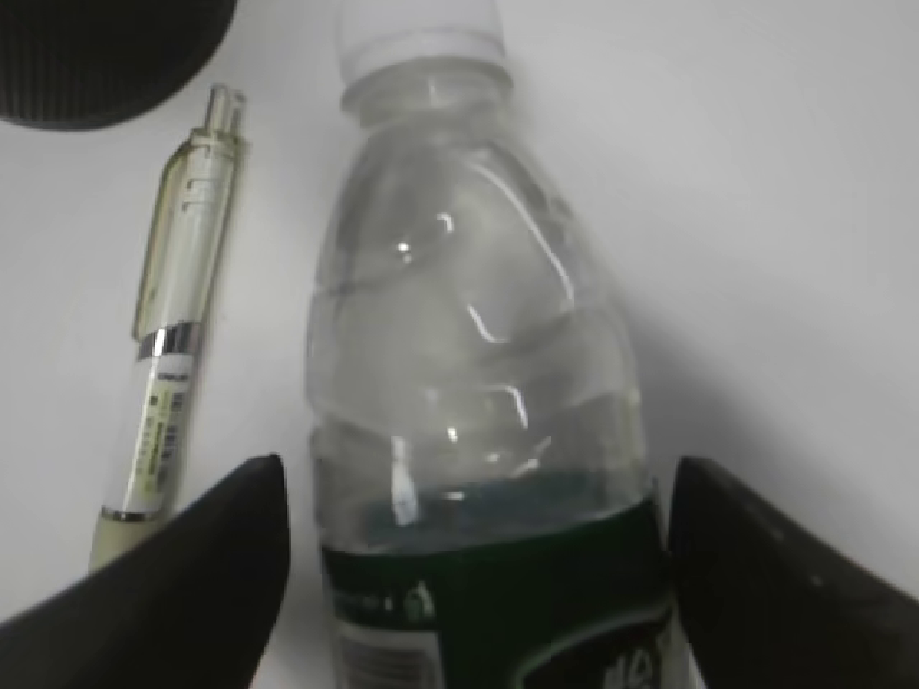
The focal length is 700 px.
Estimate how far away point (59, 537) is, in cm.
15.4
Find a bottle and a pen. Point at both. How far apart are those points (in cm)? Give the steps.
Bottle: at (486, 505), depth: about 10.2 cm
Pen: at (198, 175), depth: about 15.2 cm
Difference in the image plane: about 8.3 cm
Depth difference = 15.2 - 10.2 = 5.0 cm
Straight-line distance = sqrt(difference in the image plane^2 + depth difference^2) = sqrt(8.3^2 + 5.0^2) = 9.7 cm
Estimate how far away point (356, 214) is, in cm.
15.5
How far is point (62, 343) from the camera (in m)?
0.157
